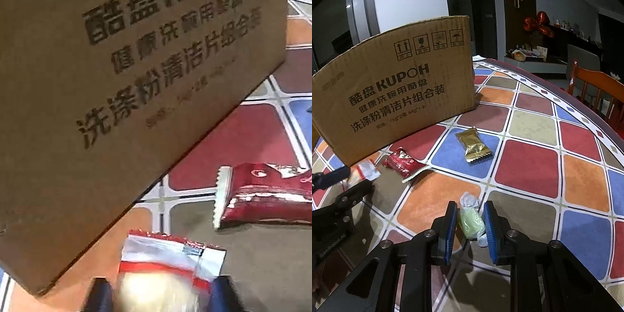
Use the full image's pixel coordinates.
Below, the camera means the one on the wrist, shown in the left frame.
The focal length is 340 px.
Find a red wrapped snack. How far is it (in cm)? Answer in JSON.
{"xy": [283, 201], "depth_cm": 13.1}
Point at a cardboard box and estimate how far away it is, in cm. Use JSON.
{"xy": [66, 47], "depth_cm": 9.4}
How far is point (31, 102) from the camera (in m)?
0.09
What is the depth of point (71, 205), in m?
0.13
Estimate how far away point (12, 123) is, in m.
0.09
